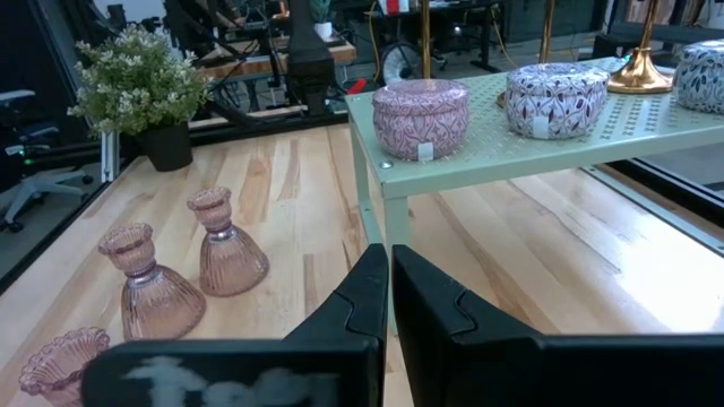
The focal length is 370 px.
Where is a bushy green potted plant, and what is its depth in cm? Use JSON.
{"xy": [141, 95], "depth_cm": 51.4}
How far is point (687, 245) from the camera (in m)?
0.335
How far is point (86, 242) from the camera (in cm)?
45.3
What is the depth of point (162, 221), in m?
0.479
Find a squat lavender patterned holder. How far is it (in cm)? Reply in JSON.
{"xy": [421, 118], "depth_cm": 21.6}
